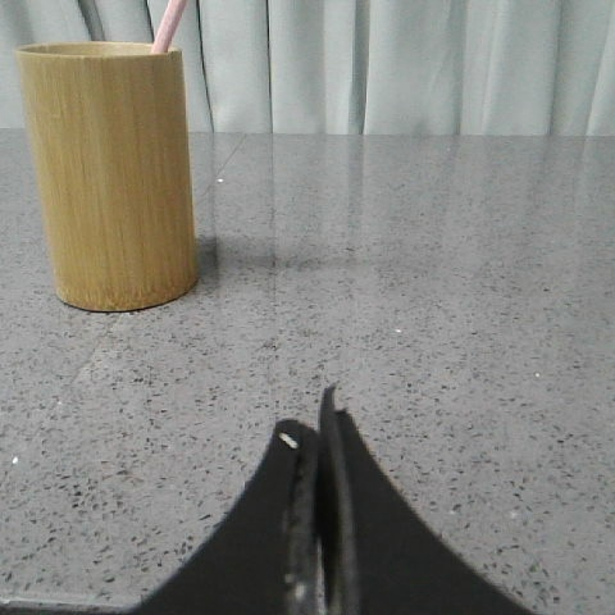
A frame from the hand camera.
(1) If this photo were rotated 180 degrees, would the bamboo holder at (109, 177) end up right of centre?
Solution: yes
(2) If the robot grabbed at the view's centre and missed the chopstick at (169, 22), which way should the next attempt move, right or left?
Solution: left
(3) Is the chopstick at (169, 22) in the direction the gripper goes when it moves right in the camera image?
Solution: no
